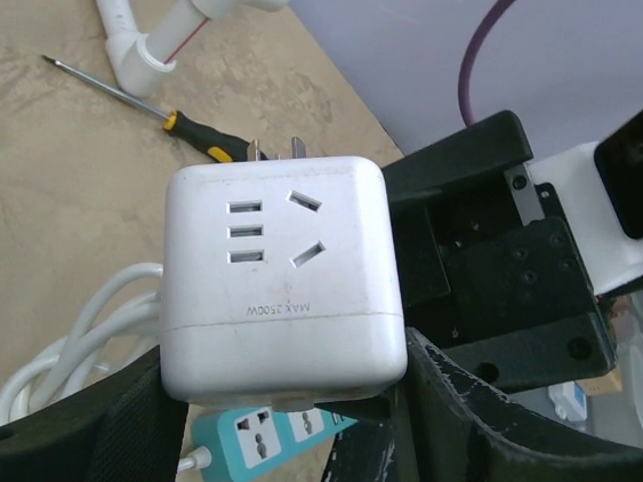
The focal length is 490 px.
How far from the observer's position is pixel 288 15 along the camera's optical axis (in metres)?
0.655

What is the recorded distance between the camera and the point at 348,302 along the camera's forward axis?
0.360 ft

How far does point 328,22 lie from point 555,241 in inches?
24.29

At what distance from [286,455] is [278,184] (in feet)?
0.938

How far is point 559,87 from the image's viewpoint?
674 millimetres

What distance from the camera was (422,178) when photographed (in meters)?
0.194

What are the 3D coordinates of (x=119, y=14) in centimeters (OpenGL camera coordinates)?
(-16.3, 18.2, -39.9)

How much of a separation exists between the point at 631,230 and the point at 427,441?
0.422 feet

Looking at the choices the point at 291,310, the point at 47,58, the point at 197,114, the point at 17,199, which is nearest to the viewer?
the point at 291,310

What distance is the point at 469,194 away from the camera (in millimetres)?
202

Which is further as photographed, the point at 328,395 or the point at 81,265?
the point at 81,265

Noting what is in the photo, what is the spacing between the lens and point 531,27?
2.093 ft

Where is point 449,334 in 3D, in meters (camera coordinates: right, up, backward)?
(0.050, -0.036, -0.190)

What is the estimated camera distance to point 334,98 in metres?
0.661

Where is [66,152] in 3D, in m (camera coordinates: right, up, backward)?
(-0.181, 0.063, -0.350)

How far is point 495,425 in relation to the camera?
0.086 meters

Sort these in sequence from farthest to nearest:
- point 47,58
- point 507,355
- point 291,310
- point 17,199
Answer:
point 47,58 > point 17,199 > point 507,355 > point 291,310

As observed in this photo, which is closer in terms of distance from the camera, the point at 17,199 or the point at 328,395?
the point at 328,395

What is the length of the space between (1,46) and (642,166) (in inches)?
15.50

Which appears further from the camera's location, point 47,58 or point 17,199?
point 47,58

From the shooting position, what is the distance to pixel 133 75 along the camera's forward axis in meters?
0.385

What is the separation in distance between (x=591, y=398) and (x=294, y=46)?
917 millimetres

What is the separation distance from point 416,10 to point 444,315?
586 millimetres
